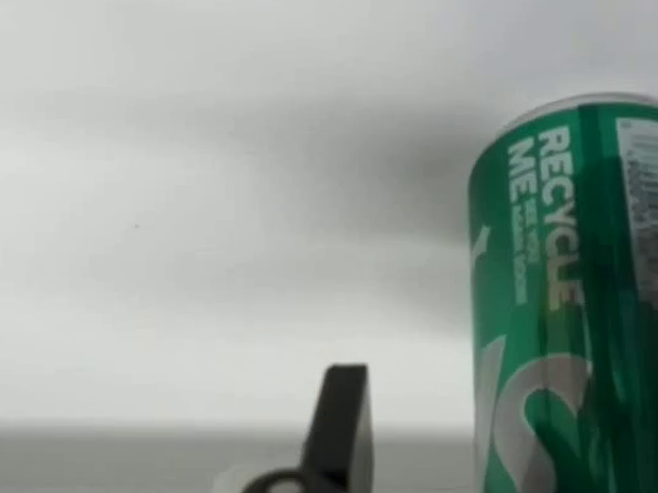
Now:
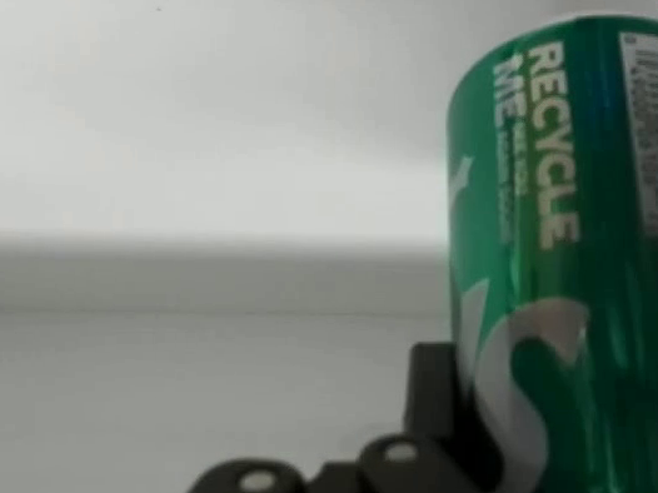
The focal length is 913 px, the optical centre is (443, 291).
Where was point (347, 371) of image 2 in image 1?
out of view
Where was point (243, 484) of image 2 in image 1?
on the gripper
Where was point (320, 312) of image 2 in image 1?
hidden
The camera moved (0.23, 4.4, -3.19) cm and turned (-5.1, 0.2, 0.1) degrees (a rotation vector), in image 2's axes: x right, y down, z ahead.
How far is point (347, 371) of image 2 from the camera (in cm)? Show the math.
In image 1: out of view, so can't triangulate
Depth by eye ≈ 47.5 cm
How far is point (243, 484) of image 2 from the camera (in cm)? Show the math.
In image 1: it moves with the camera, so can't triangulate
Depth by eye ≈ 11.5 cm
